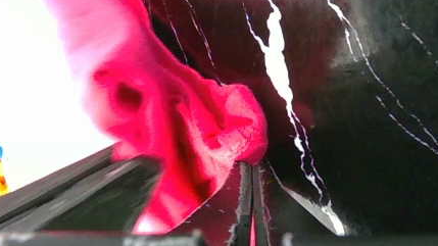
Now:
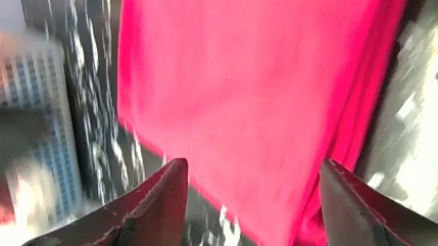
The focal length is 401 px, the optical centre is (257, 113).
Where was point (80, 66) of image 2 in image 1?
hidden
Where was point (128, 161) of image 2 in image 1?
out of view
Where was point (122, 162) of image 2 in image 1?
out of view
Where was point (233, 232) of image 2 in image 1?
out of view
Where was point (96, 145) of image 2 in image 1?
out of view
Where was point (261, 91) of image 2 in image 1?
hidden
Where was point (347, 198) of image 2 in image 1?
on the gripper
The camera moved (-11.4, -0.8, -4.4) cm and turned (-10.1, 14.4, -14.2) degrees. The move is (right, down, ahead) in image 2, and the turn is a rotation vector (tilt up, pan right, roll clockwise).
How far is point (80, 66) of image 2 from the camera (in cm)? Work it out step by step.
Match in image 1: hidden, so can't triangulate
Depth by eye ≈ 52.4 cm
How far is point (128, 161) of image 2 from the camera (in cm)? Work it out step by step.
Match in image 1: out of view, so can't triangulate
Depth by eye ≈ 47.8 cm
